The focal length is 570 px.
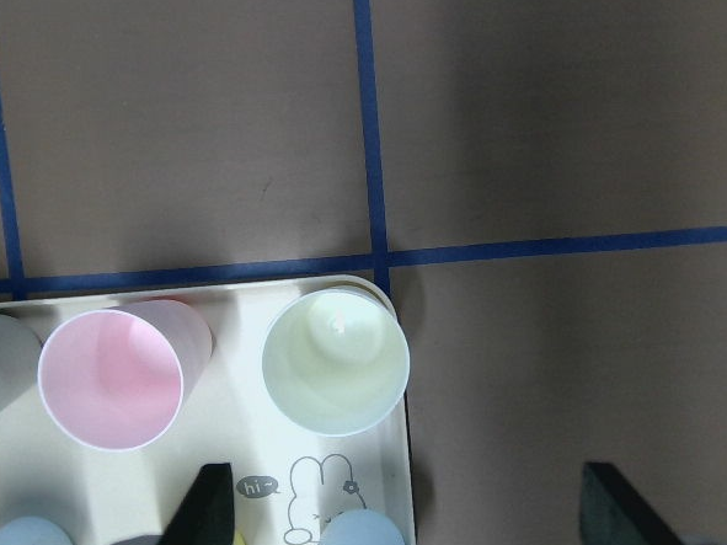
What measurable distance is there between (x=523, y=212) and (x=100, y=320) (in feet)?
0.854

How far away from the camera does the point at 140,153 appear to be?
14.23 inches

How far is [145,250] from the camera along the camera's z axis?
14.55 inches

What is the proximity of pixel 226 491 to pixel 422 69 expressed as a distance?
0.283 metres

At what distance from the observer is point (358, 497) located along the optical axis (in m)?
0.385

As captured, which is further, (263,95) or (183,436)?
(183,436)

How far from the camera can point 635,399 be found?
37.0 cm

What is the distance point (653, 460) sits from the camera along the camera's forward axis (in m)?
0.375

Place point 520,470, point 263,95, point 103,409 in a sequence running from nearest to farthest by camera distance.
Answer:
point 103,409, point 263,95, point 520,470

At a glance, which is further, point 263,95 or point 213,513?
point 263,95

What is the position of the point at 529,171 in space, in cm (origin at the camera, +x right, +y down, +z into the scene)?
(10.3, -6.3, 35.4)

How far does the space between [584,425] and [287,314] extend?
0.212 meters

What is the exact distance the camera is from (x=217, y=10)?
348 mm

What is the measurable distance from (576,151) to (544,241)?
0.058 meters

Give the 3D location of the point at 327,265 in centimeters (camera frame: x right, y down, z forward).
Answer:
(-2.3, -0.5, 36.7)

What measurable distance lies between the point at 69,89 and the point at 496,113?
267mm

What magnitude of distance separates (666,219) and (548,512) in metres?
0.207

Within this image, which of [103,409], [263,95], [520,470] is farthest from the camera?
[520,470]

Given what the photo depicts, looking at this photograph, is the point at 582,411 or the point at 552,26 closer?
the point at 552,26

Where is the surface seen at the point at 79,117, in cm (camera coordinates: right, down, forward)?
(-17.9, -9.8, 36.0)

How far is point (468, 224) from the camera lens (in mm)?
360

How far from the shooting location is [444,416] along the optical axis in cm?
37.7

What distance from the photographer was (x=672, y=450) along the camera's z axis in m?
0.374
